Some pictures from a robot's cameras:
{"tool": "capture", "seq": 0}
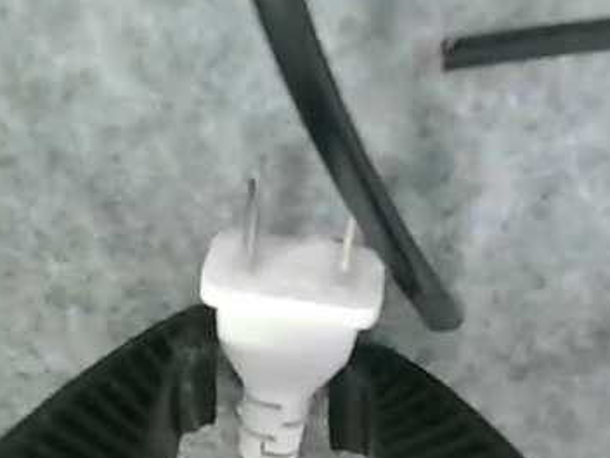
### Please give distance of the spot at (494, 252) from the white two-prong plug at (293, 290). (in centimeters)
3.9

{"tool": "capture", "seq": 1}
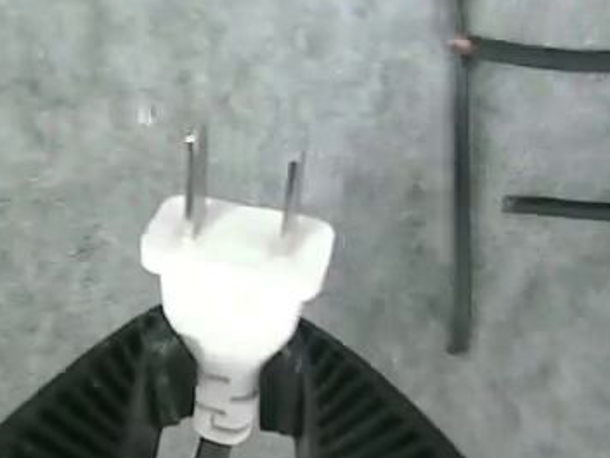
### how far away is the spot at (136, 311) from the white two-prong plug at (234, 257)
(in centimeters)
7.6

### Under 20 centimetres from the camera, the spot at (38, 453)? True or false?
true

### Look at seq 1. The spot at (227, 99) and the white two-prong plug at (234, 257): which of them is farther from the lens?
spot at (227, 99)

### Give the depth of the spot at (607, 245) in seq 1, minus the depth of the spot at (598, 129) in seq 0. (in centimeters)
6.9

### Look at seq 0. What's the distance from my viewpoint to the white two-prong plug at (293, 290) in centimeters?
11.4

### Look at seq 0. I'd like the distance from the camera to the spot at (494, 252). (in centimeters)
13.3

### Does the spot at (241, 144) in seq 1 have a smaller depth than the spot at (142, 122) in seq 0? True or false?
false

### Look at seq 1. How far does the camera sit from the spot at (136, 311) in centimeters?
18.6

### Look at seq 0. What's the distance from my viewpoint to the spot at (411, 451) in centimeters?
10.0

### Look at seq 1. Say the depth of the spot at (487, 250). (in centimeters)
18.9

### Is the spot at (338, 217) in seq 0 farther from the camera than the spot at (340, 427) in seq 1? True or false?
true

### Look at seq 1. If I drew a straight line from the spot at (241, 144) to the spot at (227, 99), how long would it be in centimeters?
1.1

